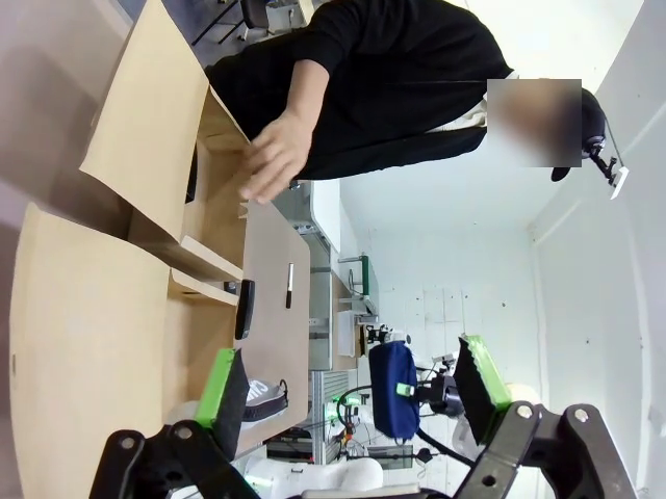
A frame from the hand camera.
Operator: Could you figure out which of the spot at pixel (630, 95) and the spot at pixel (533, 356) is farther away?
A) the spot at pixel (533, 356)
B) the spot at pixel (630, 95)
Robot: A
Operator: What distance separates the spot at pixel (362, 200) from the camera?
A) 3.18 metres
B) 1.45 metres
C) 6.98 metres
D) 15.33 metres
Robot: A
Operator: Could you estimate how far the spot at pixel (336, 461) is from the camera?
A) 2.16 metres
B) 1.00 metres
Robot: A
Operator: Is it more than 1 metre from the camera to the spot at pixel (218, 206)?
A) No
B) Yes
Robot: A
